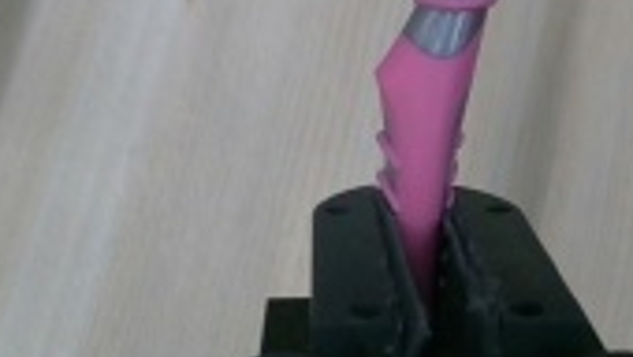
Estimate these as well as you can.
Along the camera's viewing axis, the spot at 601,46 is 18 centimetres out.
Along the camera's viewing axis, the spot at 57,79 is 18 centimetres out.
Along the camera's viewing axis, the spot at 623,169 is 17 centimetres out.
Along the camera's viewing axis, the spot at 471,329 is 8 centimetres out.
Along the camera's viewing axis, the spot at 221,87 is 18 centimetres out.
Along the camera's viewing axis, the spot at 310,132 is 18 centimetres out.
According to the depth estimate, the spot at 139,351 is 17 centimetres from the camera.
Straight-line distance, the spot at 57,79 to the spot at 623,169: 13 centimetres.
